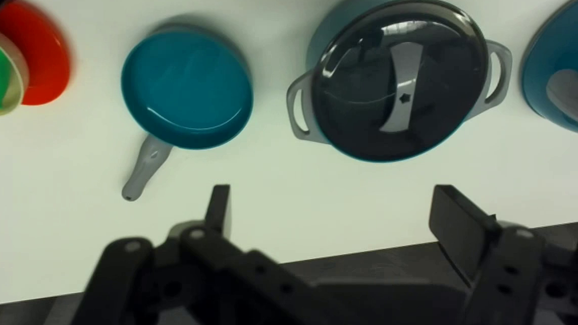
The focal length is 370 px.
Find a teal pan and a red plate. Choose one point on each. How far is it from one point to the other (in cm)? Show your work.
Teal pan: pixel (187, 88), depth ≈ 34.4 cm
Red plate: pixel (50, 55), depth ≈ 32.2 cm
Difference across the image ≈ 11.7 cm
Depth difference = 34.4 − 32.2 = 2.2 cm
Straight-line distance = √(difference across the image² + depth difference²) = √(11.7² + 2.2²) = 11.9 cm
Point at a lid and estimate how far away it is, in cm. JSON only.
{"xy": [356, 85], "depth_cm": 23.7}
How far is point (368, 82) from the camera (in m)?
0.23
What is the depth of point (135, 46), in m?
0.30
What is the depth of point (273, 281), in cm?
8.8
